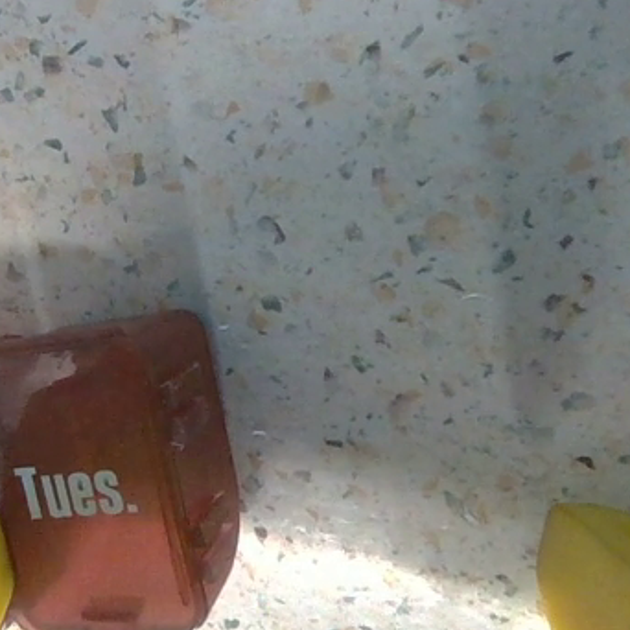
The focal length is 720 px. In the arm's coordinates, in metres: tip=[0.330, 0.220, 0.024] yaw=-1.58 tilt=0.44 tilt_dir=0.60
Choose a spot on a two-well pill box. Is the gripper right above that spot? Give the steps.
Two-well pill box: at (100, 470)
Spot straight below the gripper: (293, 500)
Offset right in the image: about -0.019 m
Offset up in the image: about 0.011 m
Image right, in the arm's axes = (cos(yaw), sin(yaw)) = (cos(-1.58), sin(-1.58)) = (-0.009, -1.000)
Image up, in the arm's axes = (-sin(yaw), cos(yaw)) = (1.000, -0.009)
Move = offset right * image right + offset up * image up = -0.019 * (-0.009, -1.000) + 0.011 * (1.000, -0.009) = (0.011, 0.019) m
Goal = tip + move = (0.330, 0.220) + (0.011, 0.019) = (0.341, 0.239) m
Length of the move = sqrt(0.011^2 + 0.019^2) = 0.022 m
Lined up (within 0.02 m)? 0.022 >= 0.02, so no
